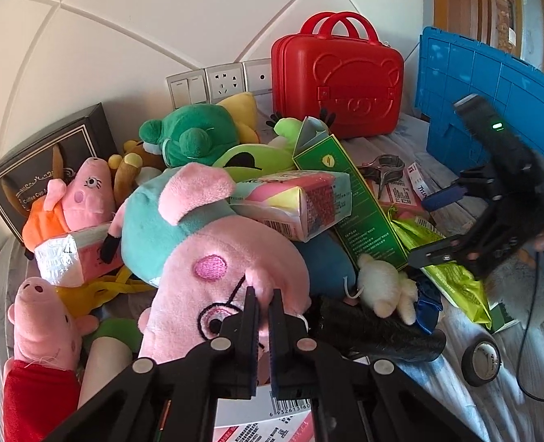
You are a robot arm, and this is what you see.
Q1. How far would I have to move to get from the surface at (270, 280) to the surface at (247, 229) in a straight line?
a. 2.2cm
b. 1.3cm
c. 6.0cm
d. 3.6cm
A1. d

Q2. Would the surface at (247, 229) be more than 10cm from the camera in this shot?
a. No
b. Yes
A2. b

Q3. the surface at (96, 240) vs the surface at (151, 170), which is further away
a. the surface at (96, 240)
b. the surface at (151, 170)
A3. b

